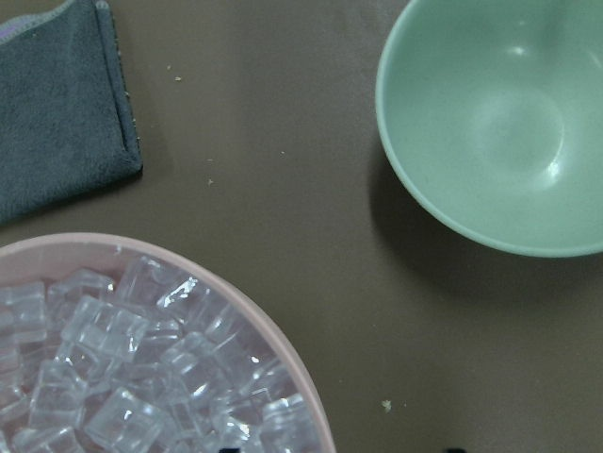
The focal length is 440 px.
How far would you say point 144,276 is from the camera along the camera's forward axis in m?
0.189

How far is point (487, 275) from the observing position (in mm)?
231

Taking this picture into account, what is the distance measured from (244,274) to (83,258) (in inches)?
3.66

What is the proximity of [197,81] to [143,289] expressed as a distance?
5.52 inches

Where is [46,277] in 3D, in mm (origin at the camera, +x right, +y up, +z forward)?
(-113, -23, 192)

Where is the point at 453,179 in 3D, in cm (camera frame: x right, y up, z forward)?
(7.6, 2.3, 22.0)

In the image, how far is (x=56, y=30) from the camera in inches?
10.98

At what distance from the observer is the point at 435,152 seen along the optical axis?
22.1 cm

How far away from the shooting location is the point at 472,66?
22.6 centimetres

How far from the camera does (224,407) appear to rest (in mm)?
187

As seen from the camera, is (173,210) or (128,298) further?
(173,210)

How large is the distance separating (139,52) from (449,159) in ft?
0.664

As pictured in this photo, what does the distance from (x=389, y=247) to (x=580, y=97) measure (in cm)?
12.2

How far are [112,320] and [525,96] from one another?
0.231 m

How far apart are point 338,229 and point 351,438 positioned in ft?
0.369

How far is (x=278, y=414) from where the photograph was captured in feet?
0.570

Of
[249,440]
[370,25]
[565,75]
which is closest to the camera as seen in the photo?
[249,440]

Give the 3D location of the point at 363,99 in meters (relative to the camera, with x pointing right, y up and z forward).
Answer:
(0.035, 0.072, 0.250)

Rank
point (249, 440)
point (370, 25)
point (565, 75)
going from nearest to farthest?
1. point (249, 440)
2. point (565, 75)
3. point (370, 25)

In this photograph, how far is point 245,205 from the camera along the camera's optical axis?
0.841 feet

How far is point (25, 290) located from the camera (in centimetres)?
19.2

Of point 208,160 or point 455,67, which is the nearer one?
point 455,67

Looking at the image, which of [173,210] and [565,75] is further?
[173,210]
